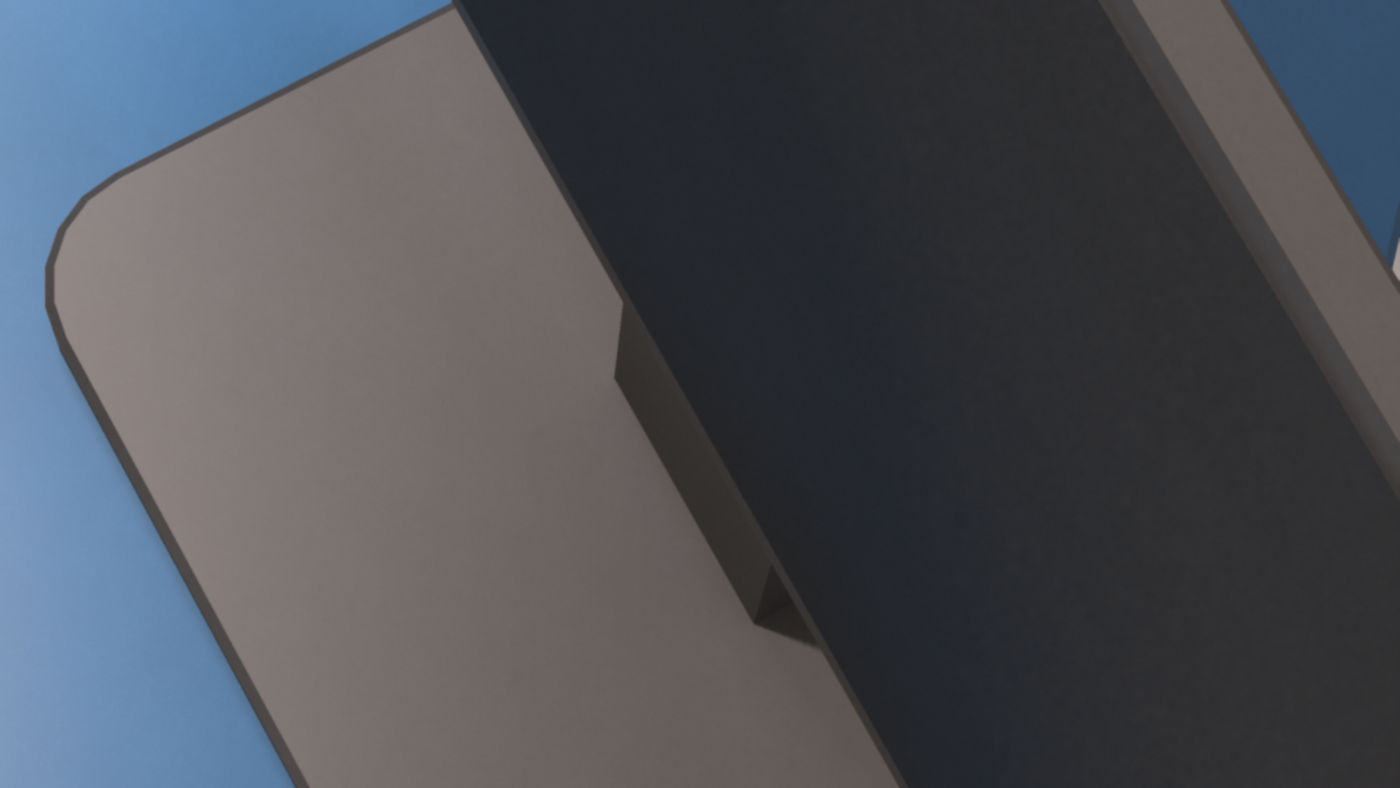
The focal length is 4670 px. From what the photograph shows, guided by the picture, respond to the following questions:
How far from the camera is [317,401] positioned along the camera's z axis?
2.932ft

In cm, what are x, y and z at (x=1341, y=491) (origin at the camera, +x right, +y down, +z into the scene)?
(6.2, 0.9, 45.1)

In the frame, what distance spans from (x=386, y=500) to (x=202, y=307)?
0.171 ft

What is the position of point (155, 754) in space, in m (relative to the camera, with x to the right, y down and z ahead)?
(-0.103, 0.068, 0.885)

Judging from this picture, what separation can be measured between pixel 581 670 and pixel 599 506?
32 mm

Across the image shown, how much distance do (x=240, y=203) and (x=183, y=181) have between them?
12mm

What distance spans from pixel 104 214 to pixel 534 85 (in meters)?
0.17

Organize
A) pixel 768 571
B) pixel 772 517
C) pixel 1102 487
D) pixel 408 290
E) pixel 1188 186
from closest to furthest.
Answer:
pixel 1188 186, pixel 1102 487, pixel 772 517, pixel 768 571, pixel 408 290

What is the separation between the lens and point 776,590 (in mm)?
865

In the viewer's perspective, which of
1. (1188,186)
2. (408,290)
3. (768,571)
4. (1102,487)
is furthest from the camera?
(408,290)

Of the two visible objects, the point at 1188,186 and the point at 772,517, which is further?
the point at 772,517

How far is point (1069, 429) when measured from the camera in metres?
0.54

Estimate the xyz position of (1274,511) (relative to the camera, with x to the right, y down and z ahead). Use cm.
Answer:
(5.9, 1.2, 47.7)

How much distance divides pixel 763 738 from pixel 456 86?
142 mm

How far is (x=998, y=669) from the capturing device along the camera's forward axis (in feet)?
2.11

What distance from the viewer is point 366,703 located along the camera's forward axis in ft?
2.88

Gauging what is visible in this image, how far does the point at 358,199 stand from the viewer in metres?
0.90

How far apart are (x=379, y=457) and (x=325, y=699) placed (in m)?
0.05

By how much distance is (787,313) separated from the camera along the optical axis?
65.9cm

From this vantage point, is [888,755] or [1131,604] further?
[888,755]

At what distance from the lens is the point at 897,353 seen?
605 millimetres

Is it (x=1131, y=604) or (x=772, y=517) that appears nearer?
(x=1131, y=604)

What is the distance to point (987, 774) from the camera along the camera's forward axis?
2.257 feet
